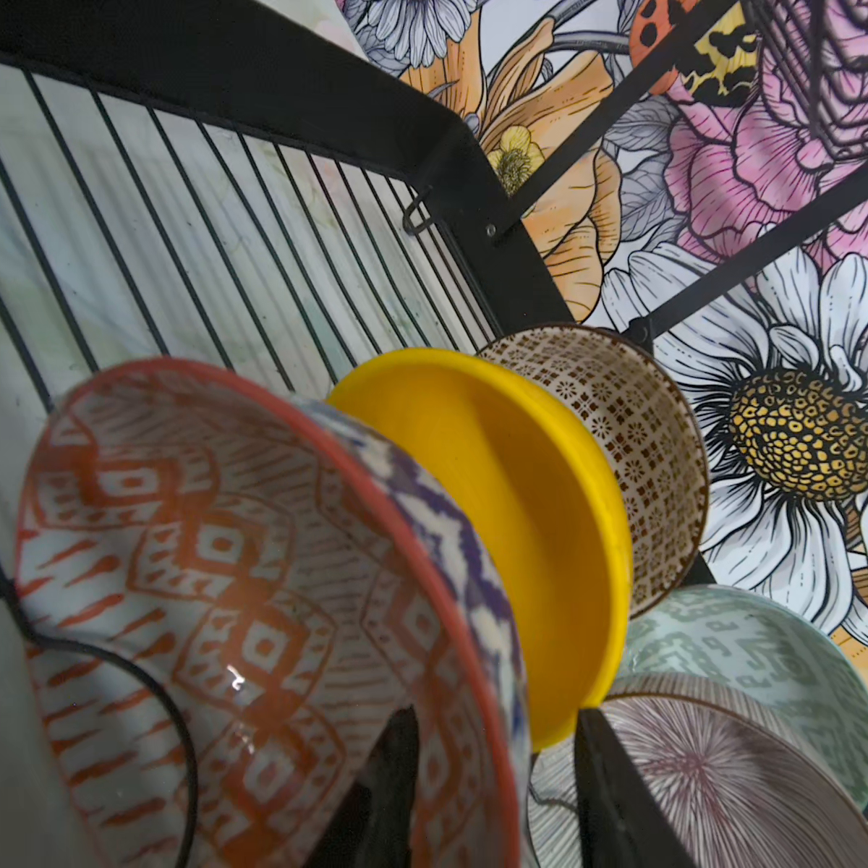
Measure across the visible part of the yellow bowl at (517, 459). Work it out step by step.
True size: about 9.1 cm
Opposite edges: (419, 349), (614, 676)
Size in the image = sqrt((614 - 419)^2 + (676 - 349)^2) = 381 px
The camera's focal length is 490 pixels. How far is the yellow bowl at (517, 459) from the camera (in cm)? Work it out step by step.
Depth = focal length * true size / size in the image = 490 * 9.1 / 381 = 11.7 cm
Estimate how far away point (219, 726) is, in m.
0.13
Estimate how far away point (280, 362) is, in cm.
20.0
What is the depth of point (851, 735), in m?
0.21
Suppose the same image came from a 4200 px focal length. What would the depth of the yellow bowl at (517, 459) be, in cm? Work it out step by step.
Depth = focal length * true size / size in the image = 4200 * 9.1 / 381 = 100.3 cm
